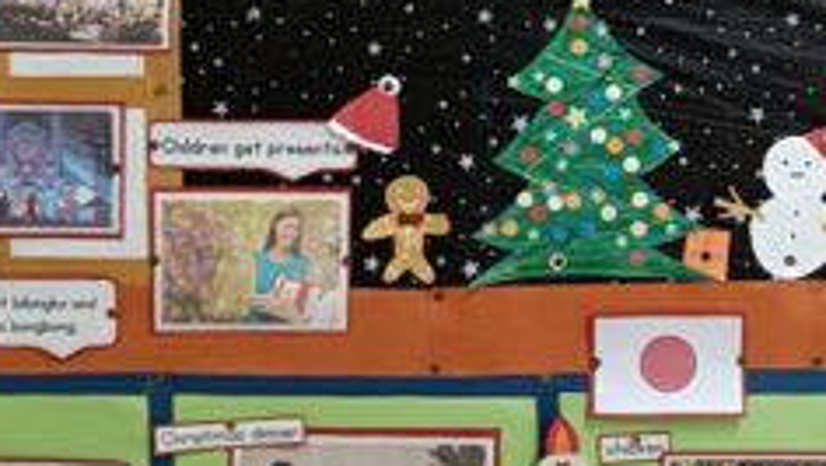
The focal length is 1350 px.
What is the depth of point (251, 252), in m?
1.379
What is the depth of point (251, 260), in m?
1.379
